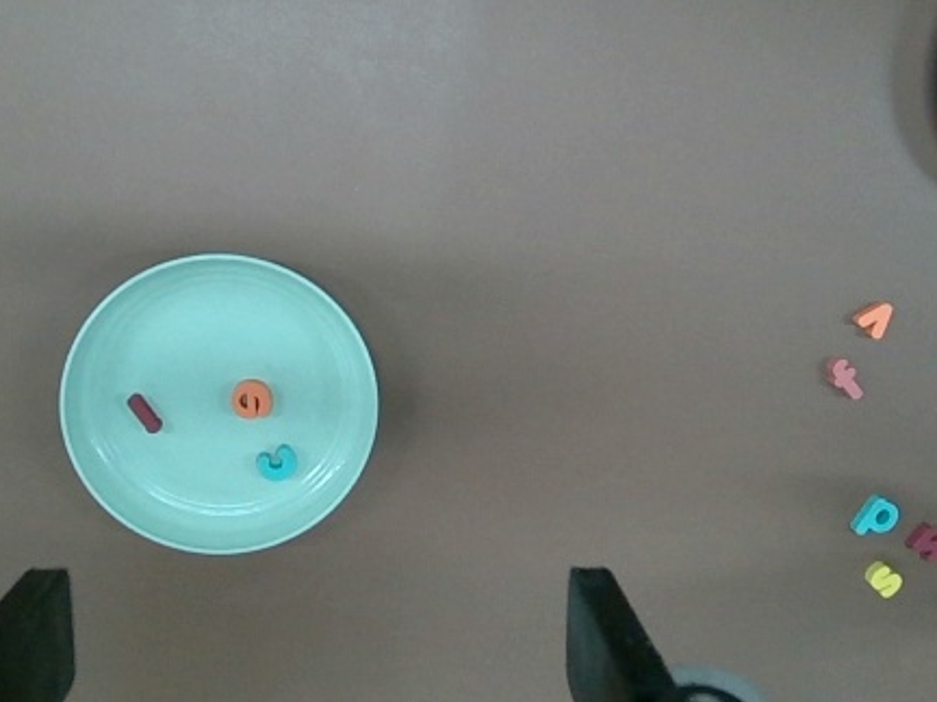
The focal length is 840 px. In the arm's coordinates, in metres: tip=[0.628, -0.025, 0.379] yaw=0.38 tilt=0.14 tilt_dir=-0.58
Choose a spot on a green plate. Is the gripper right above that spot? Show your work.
Green plate: at (198, 326)
Where the gripper would land: (310, 244)
Gap right in the picture: about -0.072 m
Gap up in the picture: about -0.049 m
Picture right, in the arm's axes = (cos(yaw), sin(yaw)) = (cos(0.38), sin(0.38)) = (0.929, 0.371)
Picture up, in the arm's axes = (-sin(yaw), cos(yaw)) = (-0.371, 0.929)
Move = gap right * picture right + gap up * picture up = -0.072 * (0.929, 0.371) + (-0.049) * (-0.371, 0.929) = (-0.049, -0.072) m
Target = tip + move = (0.628, -0.025) + (-0.049, -0.072) = (0.579, -0.097) m
Length of the move = sqrt((-0.049)^2 + (-0.072)^2) = 0.087 m
Lined up (within 0.02 m)? 0.087 >= 0.02, so no
